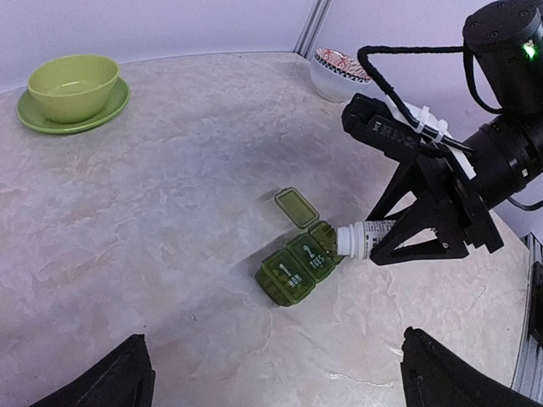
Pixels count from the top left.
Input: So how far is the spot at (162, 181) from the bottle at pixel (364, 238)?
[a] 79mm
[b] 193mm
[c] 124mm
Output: b
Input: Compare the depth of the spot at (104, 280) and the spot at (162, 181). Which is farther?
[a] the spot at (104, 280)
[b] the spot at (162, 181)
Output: b
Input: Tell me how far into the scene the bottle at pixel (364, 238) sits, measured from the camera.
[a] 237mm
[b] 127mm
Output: a
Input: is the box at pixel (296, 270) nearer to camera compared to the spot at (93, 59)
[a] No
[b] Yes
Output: b
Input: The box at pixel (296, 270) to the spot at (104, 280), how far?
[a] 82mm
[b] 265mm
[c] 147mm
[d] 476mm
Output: c
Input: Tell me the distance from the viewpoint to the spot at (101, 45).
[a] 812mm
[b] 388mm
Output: b
